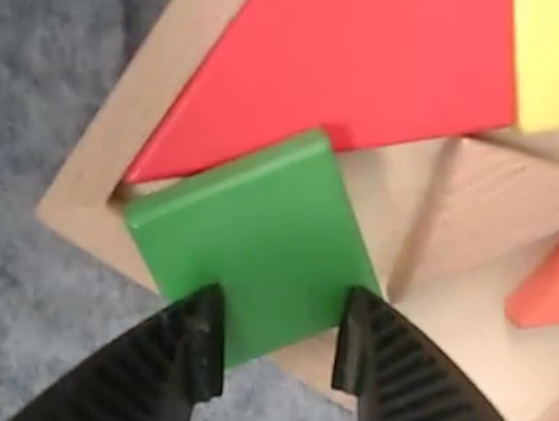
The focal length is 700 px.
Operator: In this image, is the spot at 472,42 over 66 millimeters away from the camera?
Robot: yes
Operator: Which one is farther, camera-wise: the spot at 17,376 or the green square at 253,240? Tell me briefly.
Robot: I'd go with the spot at 17,376.
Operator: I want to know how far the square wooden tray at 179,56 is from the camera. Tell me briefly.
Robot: About 119 millimeters from the camera.
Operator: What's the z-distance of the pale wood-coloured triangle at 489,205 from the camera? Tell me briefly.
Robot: It's 133 millimeters away.
